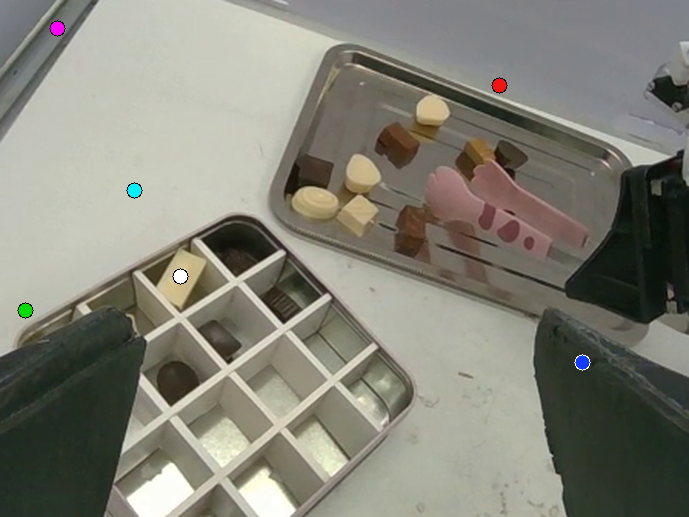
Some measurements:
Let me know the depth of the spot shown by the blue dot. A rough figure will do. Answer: 12 cm
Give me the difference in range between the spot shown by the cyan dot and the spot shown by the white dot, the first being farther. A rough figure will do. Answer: 9 cm
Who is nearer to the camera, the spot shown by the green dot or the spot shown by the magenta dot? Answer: the spot shown by the green dot
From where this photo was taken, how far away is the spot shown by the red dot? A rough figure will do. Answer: 75 cm
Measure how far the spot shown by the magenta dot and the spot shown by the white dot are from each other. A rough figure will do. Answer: 33 cm
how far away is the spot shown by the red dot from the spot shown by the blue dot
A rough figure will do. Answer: 68 cm
